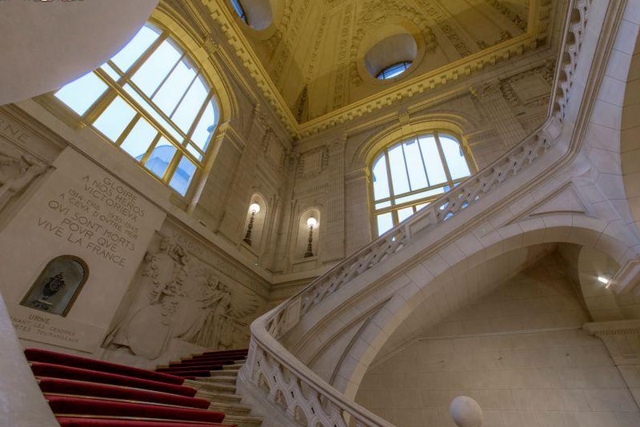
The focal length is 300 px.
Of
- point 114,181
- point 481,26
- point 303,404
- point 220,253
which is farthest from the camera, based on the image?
point 481,26

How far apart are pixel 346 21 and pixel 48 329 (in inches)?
564

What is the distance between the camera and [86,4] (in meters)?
2.52

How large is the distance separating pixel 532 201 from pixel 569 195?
0.42 meters

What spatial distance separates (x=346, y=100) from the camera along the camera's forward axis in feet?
41.5

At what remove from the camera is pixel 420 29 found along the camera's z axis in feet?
40.0

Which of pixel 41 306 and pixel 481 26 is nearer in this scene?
pixel 41 306

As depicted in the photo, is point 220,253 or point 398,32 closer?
point 220,253

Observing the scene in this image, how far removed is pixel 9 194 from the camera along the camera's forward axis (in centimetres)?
445

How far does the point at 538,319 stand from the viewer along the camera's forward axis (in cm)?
559

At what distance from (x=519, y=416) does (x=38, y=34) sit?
7709 mm

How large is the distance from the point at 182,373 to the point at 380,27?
14.0 m

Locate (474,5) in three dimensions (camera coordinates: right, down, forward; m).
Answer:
(5.71, -7.66, 11.38)

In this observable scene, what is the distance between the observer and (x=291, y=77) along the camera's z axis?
42.6 feet

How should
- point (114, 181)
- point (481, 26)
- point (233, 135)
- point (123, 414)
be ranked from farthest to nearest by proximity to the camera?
point (481, 26)
point (233, 135)
point (114, 181)
point (123, 414)

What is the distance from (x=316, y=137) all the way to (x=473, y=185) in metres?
8.10

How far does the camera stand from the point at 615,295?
5.04m

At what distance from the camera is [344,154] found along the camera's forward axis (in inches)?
431

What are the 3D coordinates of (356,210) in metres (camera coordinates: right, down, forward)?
(1.17, -0.06, 9.48)

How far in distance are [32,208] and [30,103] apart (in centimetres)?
173

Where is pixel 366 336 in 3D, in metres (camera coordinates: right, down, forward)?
(0.66, 1.77, 4.16)

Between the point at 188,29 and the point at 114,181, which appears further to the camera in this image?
the point at 188,29

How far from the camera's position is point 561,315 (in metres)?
5.48
